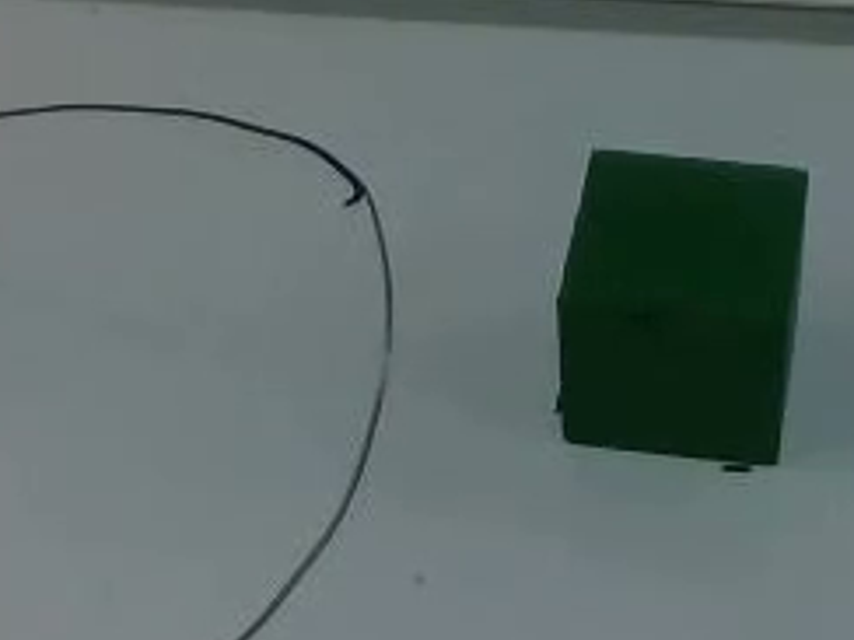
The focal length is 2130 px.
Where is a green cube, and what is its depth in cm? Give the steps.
Position in the image: (684, 309)
Endpoints: (663, 457), (691, 157)
Span in pixels = √((691 − 663)² + (457 − 157)²) = 301 px
Actual span ≈ 6.7 cm
Distance from the camera = focal length × actual span ÷ span in pixels = 2130 × 6.7 ÷ 301 = 47.4 cm
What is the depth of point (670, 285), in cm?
44.8
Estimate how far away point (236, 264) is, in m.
0.532
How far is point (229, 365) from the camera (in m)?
0.510
